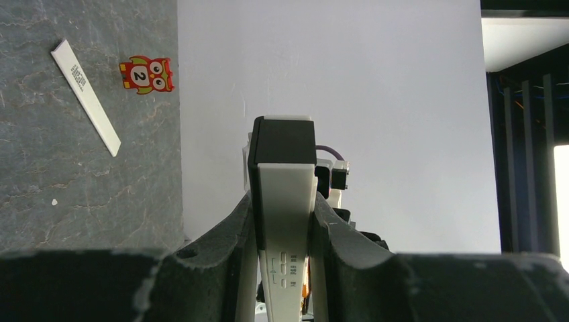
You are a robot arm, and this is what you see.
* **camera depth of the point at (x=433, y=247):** 86.8 centimetres
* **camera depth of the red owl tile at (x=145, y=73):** 42.6 centimetres
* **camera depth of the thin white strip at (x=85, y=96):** 32.4 centimetres
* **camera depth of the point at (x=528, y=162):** 194.7 centimetres
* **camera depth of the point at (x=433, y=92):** 87.4 centimetres
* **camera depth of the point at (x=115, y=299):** 3.1 centimetres
